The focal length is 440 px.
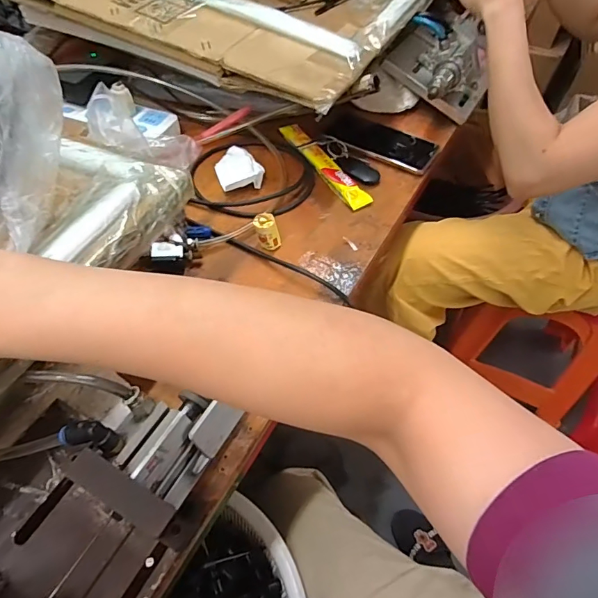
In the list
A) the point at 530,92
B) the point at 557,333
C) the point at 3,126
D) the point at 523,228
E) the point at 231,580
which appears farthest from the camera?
the point at 557,333

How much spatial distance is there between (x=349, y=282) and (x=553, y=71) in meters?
1.926

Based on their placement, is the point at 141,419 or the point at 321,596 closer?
the point at 141,419

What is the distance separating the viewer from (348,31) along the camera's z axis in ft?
1.925

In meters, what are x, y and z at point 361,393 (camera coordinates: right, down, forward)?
(0.029, 0.043, 0.198)

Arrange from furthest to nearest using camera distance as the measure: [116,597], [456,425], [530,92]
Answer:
[530,92], [116,597], [456,425]

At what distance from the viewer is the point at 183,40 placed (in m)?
0.554

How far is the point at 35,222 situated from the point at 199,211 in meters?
0.257

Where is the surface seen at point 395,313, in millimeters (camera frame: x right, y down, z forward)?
(150, 23, 679)

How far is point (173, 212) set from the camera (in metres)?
0.382

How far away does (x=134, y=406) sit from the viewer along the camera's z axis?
301 millimetres

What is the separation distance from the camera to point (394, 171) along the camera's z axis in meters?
0.614

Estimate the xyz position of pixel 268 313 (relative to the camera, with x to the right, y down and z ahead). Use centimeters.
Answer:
(-1.4, 0.7, 20.6)

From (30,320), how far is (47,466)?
0.180 meters

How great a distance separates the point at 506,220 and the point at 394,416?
1.953 ft

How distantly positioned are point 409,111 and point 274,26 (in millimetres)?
259

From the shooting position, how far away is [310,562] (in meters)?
0.499

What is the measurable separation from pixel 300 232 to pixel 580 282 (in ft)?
1.577

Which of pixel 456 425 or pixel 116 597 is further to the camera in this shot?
pixel 116 597

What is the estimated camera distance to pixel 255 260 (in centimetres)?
51.3

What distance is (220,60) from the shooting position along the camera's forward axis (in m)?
0.538

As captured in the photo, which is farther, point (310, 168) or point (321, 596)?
point (310, 168)

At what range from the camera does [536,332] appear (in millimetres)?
1271
